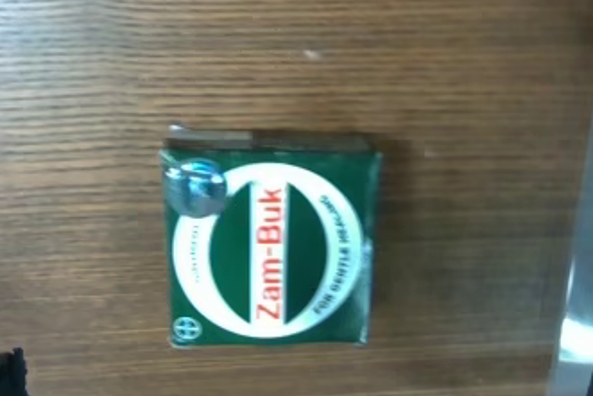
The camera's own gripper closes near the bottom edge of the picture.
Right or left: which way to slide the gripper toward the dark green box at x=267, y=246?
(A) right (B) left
(B) left
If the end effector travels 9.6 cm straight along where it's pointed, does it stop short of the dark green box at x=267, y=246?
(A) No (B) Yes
(A) No
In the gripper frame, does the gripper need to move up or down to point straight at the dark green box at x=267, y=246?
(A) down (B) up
(A) down
